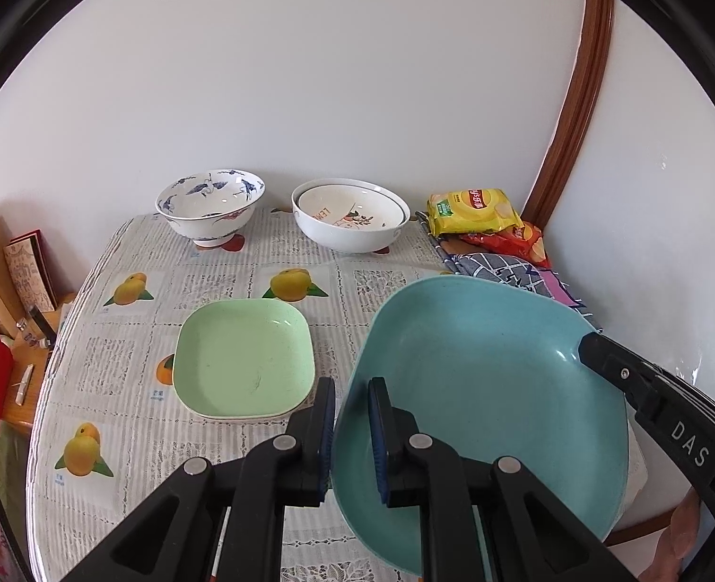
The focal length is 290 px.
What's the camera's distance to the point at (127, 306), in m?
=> 0.309 m
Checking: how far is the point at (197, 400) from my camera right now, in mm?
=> 236 mm
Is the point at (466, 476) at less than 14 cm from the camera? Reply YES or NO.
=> YES
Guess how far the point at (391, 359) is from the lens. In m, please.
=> 0.139 m
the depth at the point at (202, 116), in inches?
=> 15.7 in
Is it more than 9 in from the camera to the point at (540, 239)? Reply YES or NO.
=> YES
